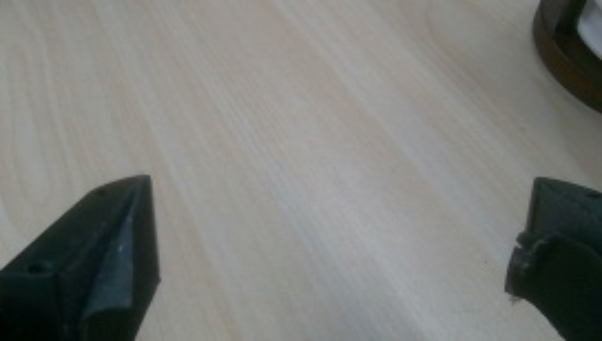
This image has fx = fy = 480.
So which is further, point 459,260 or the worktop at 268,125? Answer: worktop at 268,125
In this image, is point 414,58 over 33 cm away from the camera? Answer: No
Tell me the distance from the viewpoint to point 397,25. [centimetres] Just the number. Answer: 22.5
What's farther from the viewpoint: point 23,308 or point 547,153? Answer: point 547,153
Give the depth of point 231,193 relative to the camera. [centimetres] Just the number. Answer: 17.5
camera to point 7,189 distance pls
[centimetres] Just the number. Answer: 18.1
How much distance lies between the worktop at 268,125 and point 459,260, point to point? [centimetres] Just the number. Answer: 8.8
